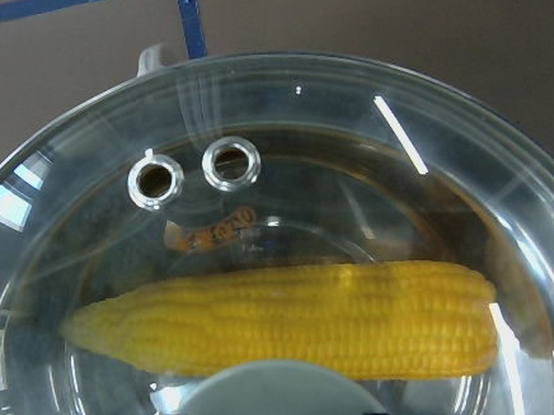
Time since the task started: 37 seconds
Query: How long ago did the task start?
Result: 37 seconds ago
Query: the depth at the lid at (x=13, y=306)?
Result: About 20.3 centimeters
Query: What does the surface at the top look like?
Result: It is a dark brownish-grey surface with blue strips on it.
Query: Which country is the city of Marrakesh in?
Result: Morocco
Query: need distance the lid at (x=13, y=306) to the spot at pixel (x=206, y=152)
Result: About 8.9 centimeters
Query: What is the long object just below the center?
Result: It is an ear of corn.
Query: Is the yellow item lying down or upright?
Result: Lying down
